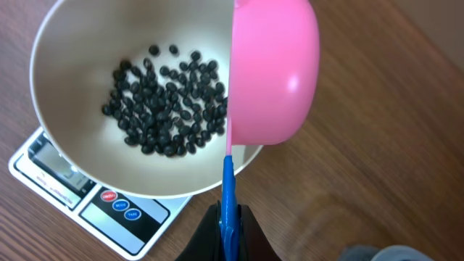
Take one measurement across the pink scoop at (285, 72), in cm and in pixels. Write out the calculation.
Actual span ≈ 3.5 cm
Edge pixels: (230, 70), (317, 74)
Span in pixels = sqrt((317 - 230)^2 + (74 - 70)^2) = 87 px
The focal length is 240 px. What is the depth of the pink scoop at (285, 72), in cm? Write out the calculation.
Depth = focal length * actual span / span in pixels = 240 * 3.5 / 87 = 9.7 cm
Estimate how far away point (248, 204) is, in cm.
27.0
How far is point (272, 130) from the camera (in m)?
0.10
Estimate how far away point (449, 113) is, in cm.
34.5
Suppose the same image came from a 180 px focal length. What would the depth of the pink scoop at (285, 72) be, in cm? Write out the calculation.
Depth = focal length * actual span / span in pixels = 180 * 3.5 / 87 = 7.2 cm
